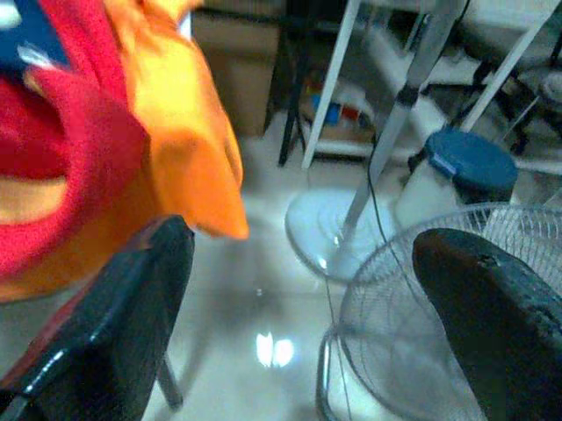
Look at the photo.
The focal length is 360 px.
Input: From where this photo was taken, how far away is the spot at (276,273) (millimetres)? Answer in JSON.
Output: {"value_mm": 1029}
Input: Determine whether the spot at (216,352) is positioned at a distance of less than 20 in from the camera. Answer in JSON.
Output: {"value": false}
